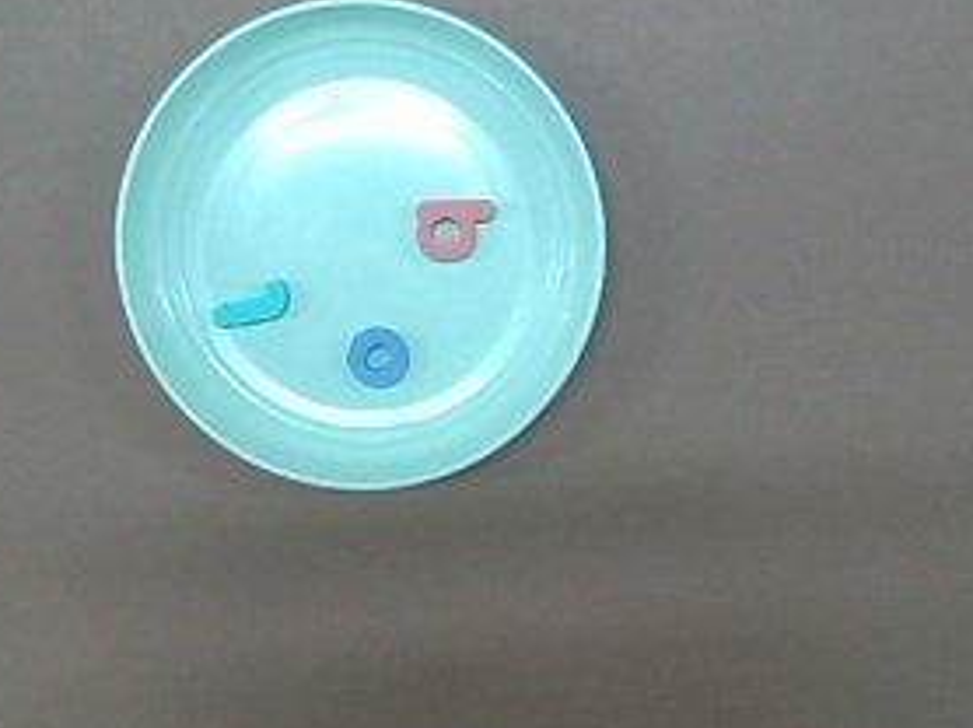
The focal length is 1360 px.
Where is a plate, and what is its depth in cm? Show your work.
Position in the image: (362, 222)
Edges: (117, 243), (603, 243)
Size in pixels = 603 - 117 = 486 px
Actual size ≈ 19.6 cm
Depth = focal length × actual size / size in pixels = 1360 × 19.6 / 486 = 54.8 cm
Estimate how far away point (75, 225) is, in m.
0.570
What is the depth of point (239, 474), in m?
0.584
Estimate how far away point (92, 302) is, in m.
0.575
